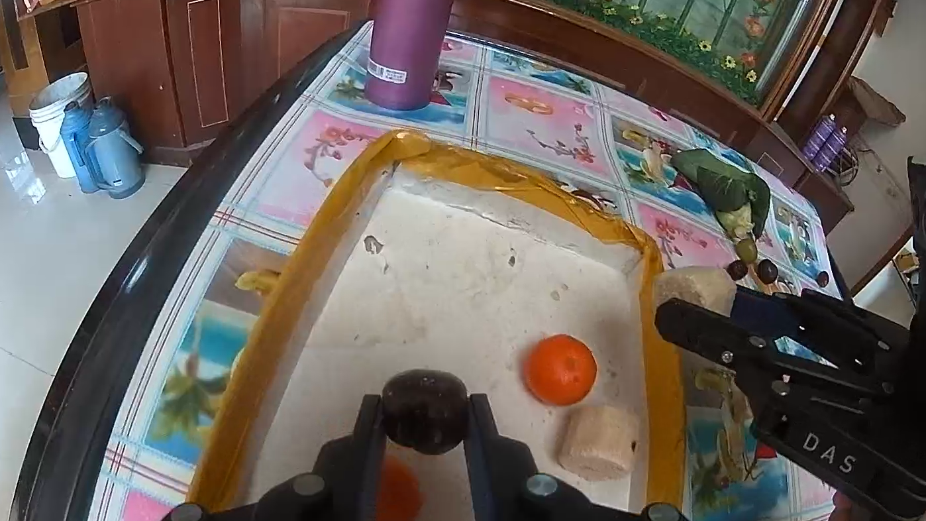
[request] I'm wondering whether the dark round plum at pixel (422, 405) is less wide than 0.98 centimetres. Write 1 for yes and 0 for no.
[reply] 0
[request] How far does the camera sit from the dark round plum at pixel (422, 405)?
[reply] 10.9 centimetres.
